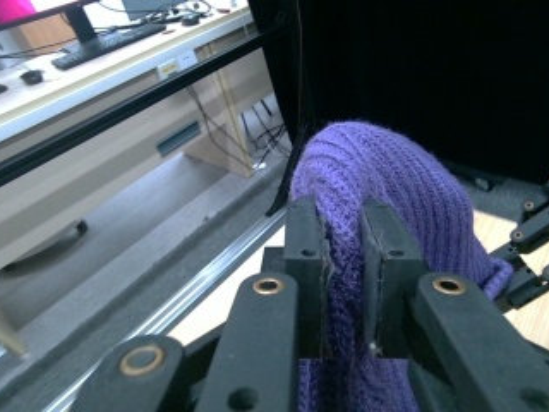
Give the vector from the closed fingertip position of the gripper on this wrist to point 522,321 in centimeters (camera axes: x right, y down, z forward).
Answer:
(29.0, 13.6, 32.6)

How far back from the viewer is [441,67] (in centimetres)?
128.8

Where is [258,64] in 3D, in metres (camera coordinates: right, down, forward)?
(-0.072, -0.652, 1.721)

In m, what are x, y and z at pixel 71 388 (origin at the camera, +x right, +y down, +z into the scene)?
(-0.638, 0.576, 1.209)

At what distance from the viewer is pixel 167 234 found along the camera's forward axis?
65.65 inches

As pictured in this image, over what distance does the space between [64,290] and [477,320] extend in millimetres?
1759

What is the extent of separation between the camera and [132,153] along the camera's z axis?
142.5 centimetres

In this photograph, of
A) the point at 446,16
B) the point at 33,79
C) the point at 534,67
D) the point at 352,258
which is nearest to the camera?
the point at 352,258

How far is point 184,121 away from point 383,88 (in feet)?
2.73

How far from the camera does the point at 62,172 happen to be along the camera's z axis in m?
1.27

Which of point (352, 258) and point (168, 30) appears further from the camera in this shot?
point (168, 30)

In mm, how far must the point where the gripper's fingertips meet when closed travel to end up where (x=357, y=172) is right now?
20

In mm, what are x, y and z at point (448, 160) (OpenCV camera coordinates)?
(731, -191, 1515)

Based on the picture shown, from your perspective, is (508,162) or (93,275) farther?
(93,275)

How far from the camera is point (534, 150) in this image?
122.6 centimetres

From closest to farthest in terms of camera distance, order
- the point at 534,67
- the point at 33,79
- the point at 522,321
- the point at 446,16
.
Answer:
the point at 522,321
the point at 534,67
the point at 446,16
the point at 33,79

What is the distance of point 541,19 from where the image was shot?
38.66 inches

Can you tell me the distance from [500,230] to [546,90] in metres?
0.82

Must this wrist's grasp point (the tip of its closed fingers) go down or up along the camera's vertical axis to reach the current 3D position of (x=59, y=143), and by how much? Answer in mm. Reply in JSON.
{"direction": "up", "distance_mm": 159}

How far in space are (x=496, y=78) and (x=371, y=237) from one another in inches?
53.78

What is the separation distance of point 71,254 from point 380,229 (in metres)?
1.89

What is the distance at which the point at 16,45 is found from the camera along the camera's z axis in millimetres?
1535

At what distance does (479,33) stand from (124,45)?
1247 millimetres

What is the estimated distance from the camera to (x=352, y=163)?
117 millimetres

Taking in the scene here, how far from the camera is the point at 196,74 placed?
45.12 inches

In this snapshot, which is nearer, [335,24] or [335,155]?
[335,155]

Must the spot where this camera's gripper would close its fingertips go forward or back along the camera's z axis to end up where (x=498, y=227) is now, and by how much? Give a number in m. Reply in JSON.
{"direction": "forward", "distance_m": 0.444}
